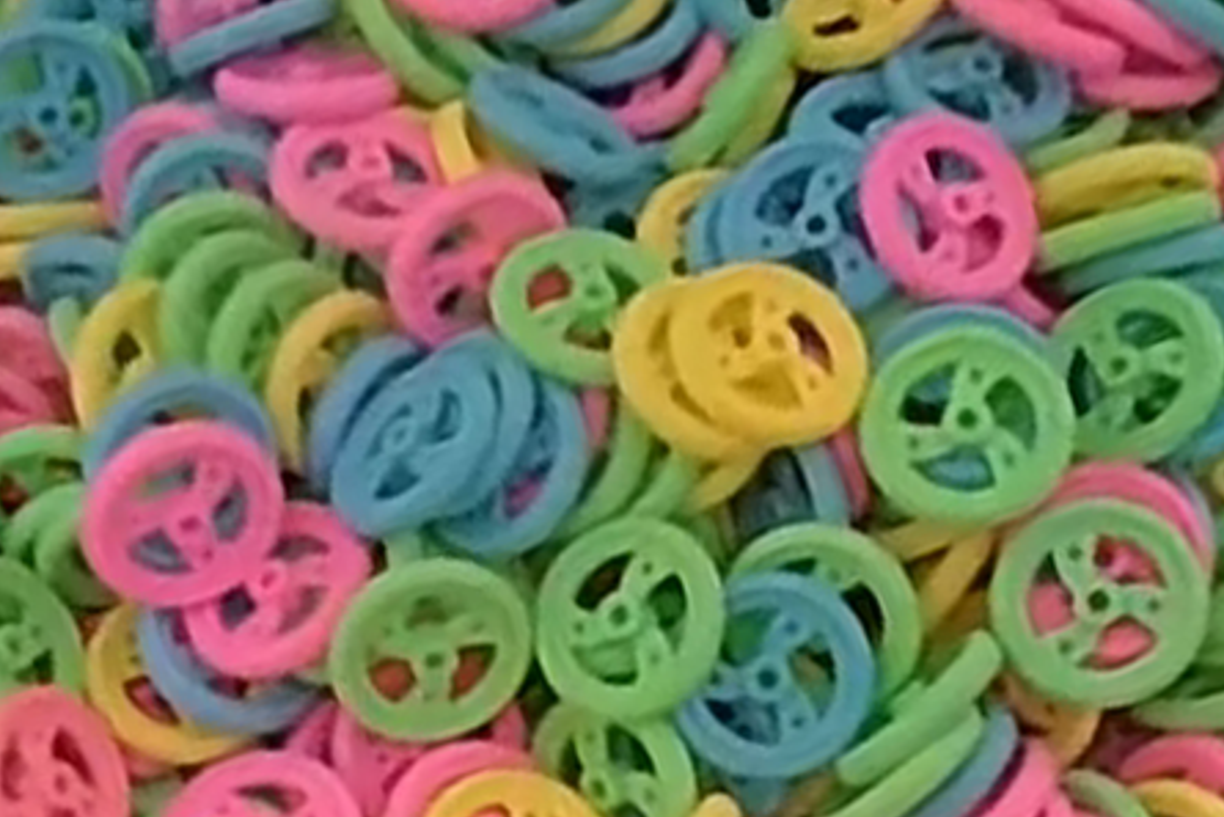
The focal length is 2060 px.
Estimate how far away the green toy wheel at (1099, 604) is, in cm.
29.8
